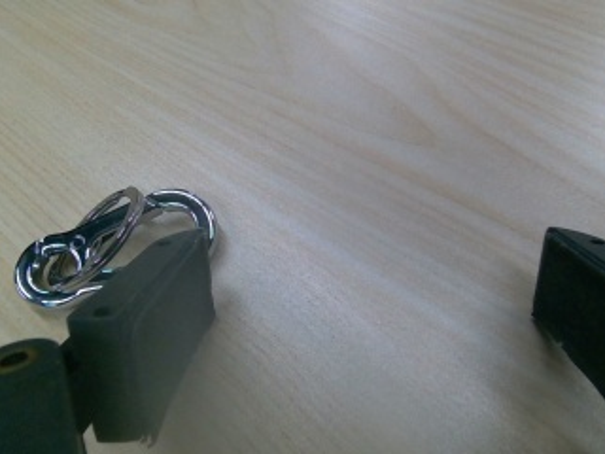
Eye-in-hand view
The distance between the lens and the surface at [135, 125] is one hundred thirty-seven millimetres.
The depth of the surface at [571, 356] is seventy-four millimetres.
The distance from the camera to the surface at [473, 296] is one hundred one millimetres.
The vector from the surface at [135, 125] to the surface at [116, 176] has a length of twenty millimetres.
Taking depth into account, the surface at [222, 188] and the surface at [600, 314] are ninety-seven millimetres apart.
